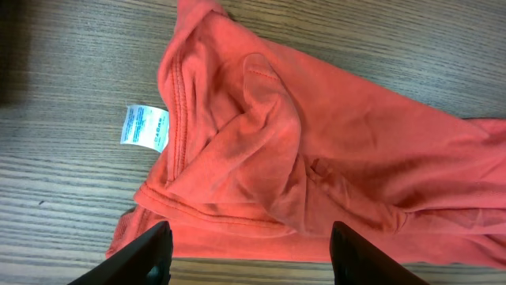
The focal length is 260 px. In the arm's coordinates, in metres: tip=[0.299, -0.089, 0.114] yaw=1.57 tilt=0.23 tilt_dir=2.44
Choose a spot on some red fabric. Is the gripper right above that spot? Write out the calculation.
Red fabric: pixel (303, 150)
Spot straight below the gripper: (232, 156)
Error right in the image: about 0.061 m
Error up in the image: about -0.006 m (measured parallel to the ground, though from here the point appears above the landing spot)
Image right, in the arm's axes = (cos(yaw), sin(yaw)) = (cos(1.57), sin(1.57)) = (0.001, 1.000)
Image up, in the arm's axes = (-sin(yaw), cos(yaw)) = (-1.000, 0.001)
Move = error right * image right + error up * image up = 0.061 * (0.001, 1.000) + (-0.006) * (-1.000, 0.001) = (0.006, 0.061) m
New position = tip + move = (0.299, -0.089) + (0.006, 0.061) = (0.305, -0.028) m
Distance to move = sqrt(0.006^2 + 0.061^2) = 0.061 m
Lined up (within 0.02 m)? 0.061 >= 0.02, so no
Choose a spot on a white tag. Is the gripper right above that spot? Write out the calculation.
White tag: pixel (145, 133)
Spot straight below the gripper: (232, 156)
Error right in the image: about -0.066 m
Error up in the image: about 0.010 m
Image right, in the arm's axes = (cos(yaw), sin(yaw)) = (cos(1.57), sin(1.57)) = (0.001, 1.000)
Image up, in the arm's axes = (-sin(yaw), cos(yaw)) = (-1.000, 0.001)
Move = error right * image right + error up * image up = -0.066 * (0.001, 1.000) + 0.010 * (-1.000, 0.001) = (-0.010, -0.066) m
New position = tip + move = (0.299, -0.089) + (-0.010, -0.066) = (0.289, -0.155) m
Distance to move = sqrt((-0.010)^2 + (-0.066)^2) = 0.067 m
Lined up (within 0.02 m)? 0.067 >= 0.02, so no
